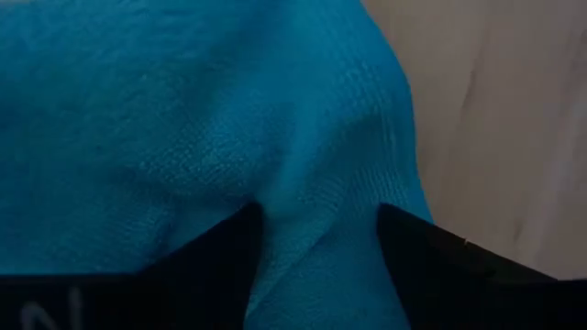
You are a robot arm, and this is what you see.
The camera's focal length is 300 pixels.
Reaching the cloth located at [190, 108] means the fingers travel 4.3 cm to the left, 4.1 cm up and 0.4 cm back.
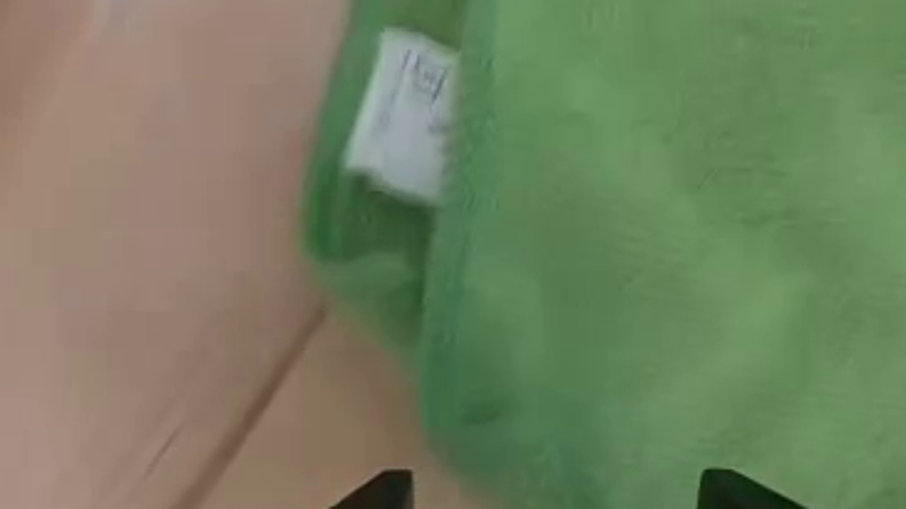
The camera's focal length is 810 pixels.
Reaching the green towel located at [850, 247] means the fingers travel 4.8 cm to the right, 2.7 cm up and 3.5 cm forward.
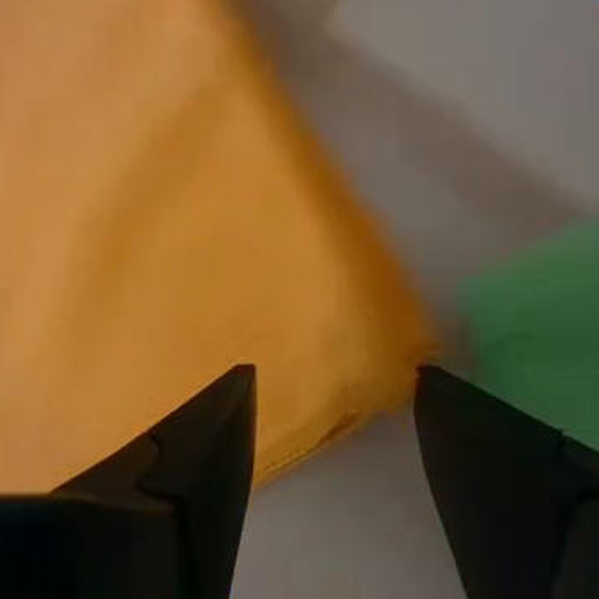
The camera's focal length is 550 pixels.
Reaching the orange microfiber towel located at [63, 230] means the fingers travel 7.2 cm to the left, 2.4 cm up and 4.5 cm forward.
